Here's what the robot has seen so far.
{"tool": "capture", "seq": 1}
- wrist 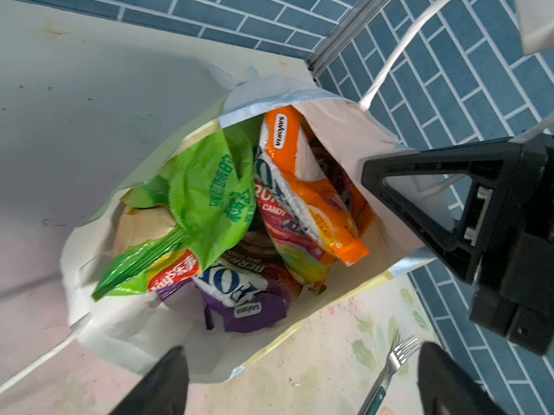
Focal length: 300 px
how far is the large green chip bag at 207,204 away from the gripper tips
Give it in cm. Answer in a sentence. The separation between the fingertips and the large green chip bag at 207,204 measures 10.9 cm.
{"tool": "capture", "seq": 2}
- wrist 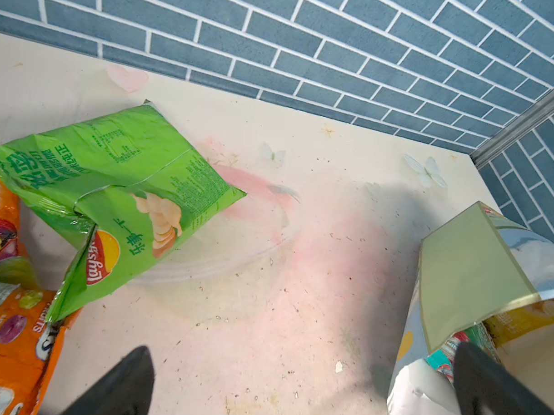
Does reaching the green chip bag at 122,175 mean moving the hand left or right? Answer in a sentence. With respect to the fingers, the green chip bag at 122,175 is located on the left.
